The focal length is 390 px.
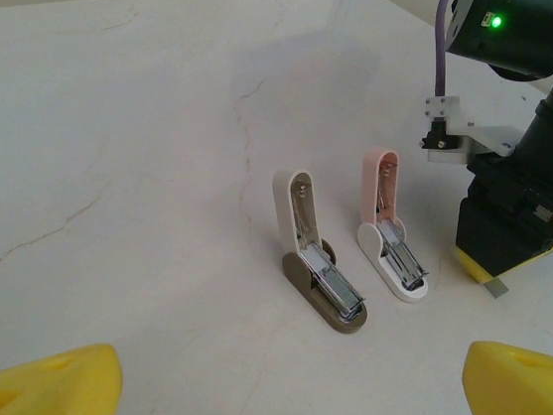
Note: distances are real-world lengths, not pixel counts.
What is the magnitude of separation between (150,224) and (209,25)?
1.044 feet

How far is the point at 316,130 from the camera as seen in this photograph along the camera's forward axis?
0.391 m

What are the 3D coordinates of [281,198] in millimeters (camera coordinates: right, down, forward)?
(3, -6, 241)

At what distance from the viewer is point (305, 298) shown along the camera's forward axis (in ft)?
0.848

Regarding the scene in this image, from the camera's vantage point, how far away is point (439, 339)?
0.261 metres

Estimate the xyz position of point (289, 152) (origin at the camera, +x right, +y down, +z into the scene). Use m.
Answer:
(0.012, -0.050, 0.358)

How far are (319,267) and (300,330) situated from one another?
41 mm

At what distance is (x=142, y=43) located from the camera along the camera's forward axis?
42.5cm

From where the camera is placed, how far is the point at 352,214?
32.3 centimetres

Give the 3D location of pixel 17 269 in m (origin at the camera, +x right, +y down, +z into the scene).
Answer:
(-0.153, 0.037, 0.230)

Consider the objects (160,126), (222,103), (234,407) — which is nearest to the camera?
(234,407)

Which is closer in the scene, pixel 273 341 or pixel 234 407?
pixel 234 407

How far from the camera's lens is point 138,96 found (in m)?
0.363

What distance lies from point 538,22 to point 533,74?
0.032 m

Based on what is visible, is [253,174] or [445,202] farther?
[445,202]

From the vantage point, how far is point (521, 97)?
1.837 feet

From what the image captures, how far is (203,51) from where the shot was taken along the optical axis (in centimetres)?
44.3

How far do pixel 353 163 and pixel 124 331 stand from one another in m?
0.245

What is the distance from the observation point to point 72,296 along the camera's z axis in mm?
227

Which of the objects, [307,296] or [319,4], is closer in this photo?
[307,296]

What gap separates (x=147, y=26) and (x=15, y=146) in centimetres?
23.1

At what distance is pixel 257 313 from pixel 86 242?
0.390ft

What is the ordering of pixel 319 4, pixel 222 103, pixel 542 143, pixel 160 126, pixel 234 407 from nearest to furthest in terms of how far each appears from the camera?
pixel 234 407 < pixel 542 143 < pixel 160 126 < pixel 222 103 < pixel 319 4
